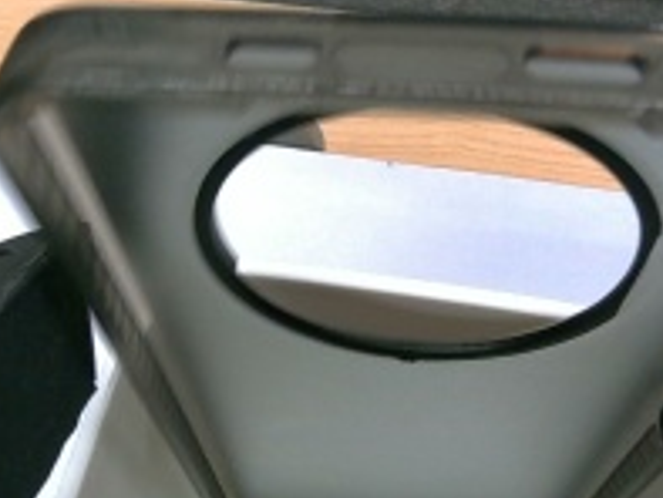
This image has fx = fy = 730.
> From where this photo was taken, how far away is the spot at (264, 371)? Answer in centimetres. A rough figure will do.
around 9 cm
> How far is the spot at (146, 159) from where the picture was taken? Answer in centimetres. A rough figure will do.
around 6 cm
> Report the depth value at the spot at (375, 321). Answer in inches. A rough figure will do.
around 4 in
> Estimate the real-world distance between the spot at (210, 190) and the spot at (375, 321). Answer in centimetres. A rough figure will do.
around 5 cm
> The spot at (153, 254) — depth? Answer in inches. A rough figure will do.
around 3 in
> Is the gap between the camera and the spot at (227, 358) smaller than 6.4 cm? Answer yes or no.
no
